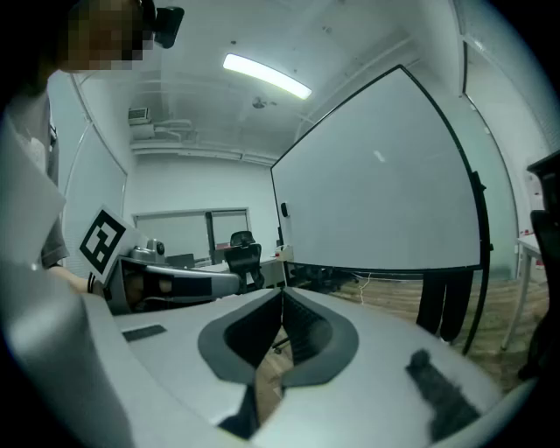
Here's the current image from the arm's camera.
Report the depth value at the point at 271,243. I need it in metres. Number only.
2.89
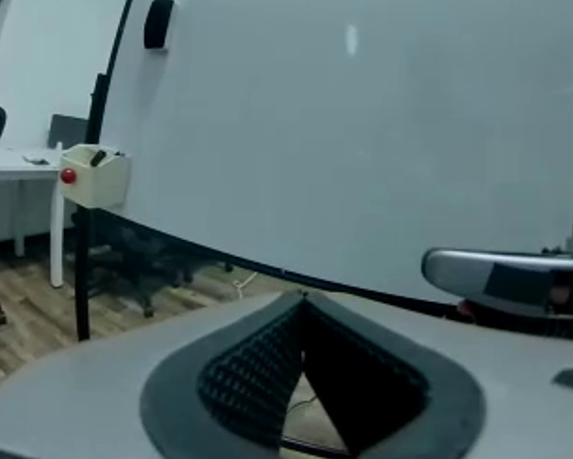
Report the depth value at the point at 446,193. I need it in metres. Number only.
0.44
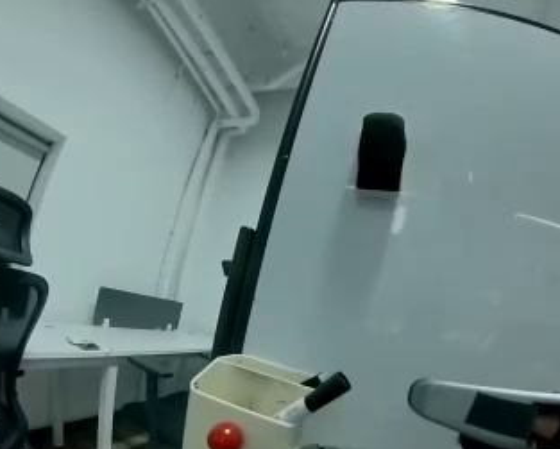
Report the depth value at the point at 373,93. I need it in metres. Number only.
0.41
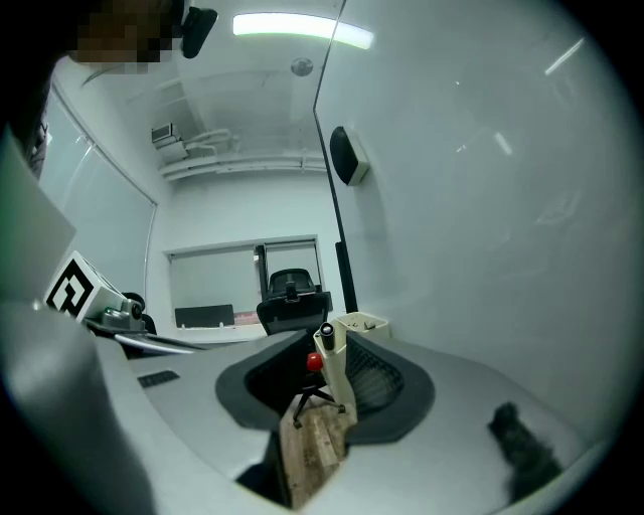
Report the depth value at the point at 381,252. I need it in metres. Number only.
0.22
